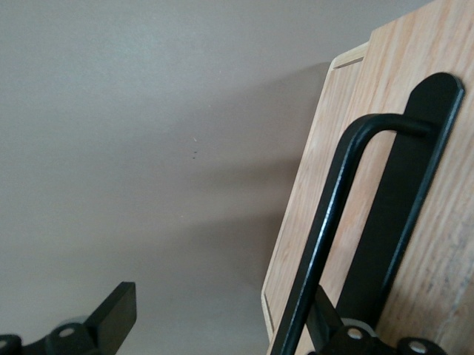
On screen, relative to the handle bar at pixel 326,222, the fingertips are lower.
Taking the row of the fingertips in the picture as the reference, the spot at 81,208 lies above it.
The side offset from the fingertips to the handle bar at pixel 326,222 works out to 5cm right.
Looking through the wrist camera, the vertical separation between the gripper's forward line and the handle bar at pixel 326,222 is 4cm up.
